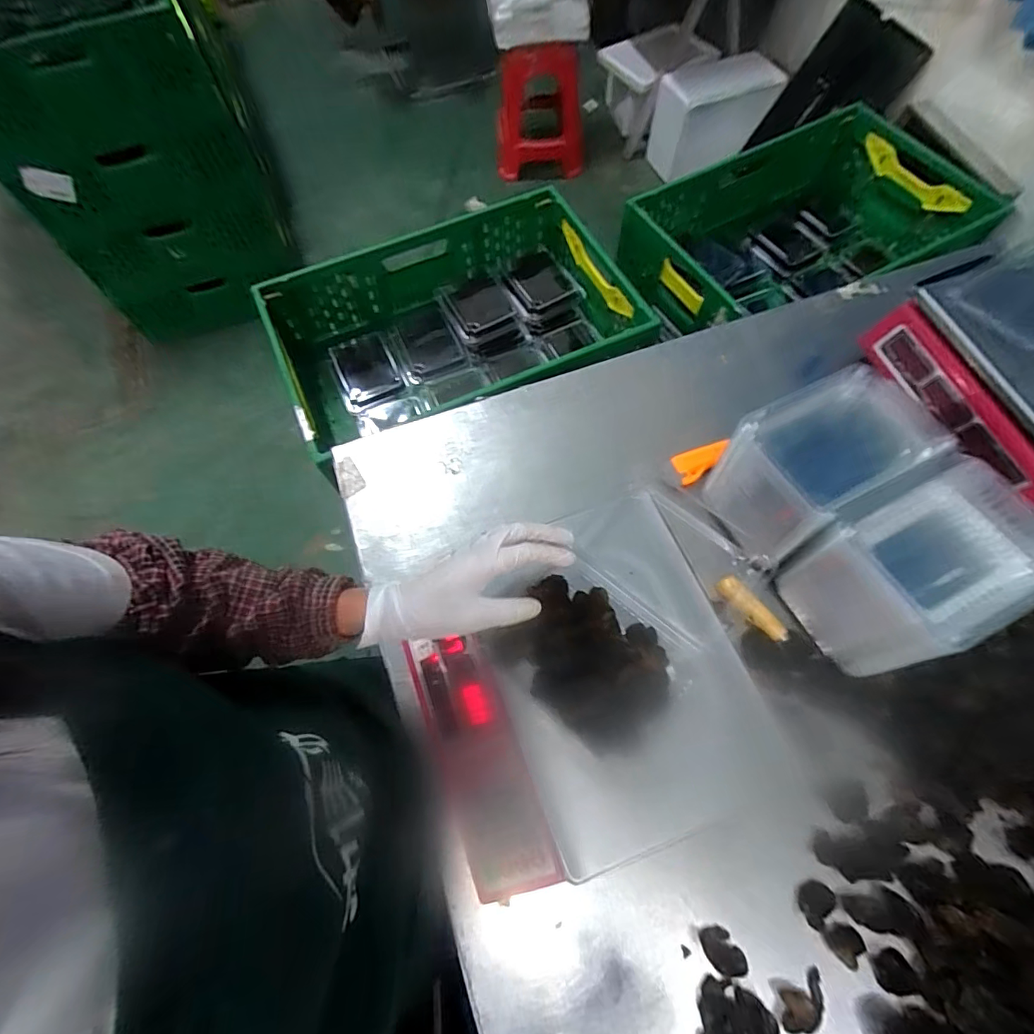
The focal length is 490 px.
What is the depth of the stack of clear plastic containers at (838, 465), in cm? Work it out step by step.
Endpoints: (724, 525), (910, 396)
Actual size ≈ 25.8 cm
Size in the image = √((910 - 724)² + (525 - 396)²) = 226 px
Depth = focal length · actual size / size in the image = 490 · 25.8 / 226 = 55.9 cm
